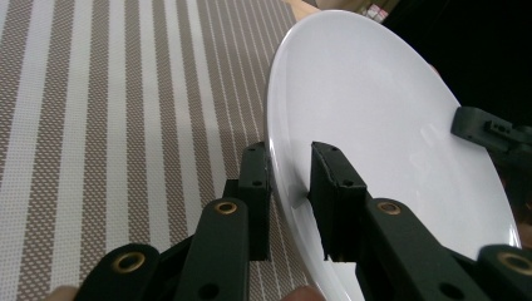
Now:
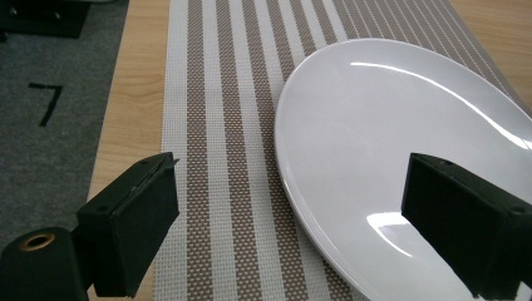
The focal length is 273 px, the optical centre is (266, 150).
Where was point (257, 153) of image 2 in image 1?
[80, 102]
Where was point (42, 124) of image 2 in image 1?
out of view
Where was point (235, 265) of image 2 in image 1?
[28, 196]
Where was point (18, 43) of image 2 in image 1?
out of view
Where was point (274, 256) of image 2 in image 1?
[76, 191]
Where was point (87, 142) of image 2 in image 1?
out of view
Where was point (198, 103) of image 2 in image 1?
[16, 42]
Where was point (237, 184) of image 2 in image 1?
[49, 126]
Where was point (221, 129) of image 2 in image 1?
[41, 73]
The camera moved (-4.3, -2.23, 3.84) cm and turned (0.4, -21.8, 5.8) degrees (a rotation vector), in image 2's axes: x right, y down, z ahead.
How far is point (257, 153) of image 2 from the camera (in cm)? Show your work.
In image 1: (80, 102)
Lens distortion: small
Corrected for the turn = (80, 102) rotated by (-0.4, 21.8, -5.8) degrees = (203, 123)
Parallax in x = 203 - 257 = -54 px
Pixels from centre = 203 - 266 = -63 px
Depth = (focal length * move right - pixels from centre * move ahead) / parallax = (273 * (-4.3) - (-63) * 3.84) / (-54) = (-1173.9 - (-241.92)) / (-54) = -931.98 / (-54) = 17.3 cm
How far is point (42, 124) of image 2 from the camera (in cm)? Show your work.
In image 1: out of view, so can't triangulate
Depth by eye ~ 81.4 cm
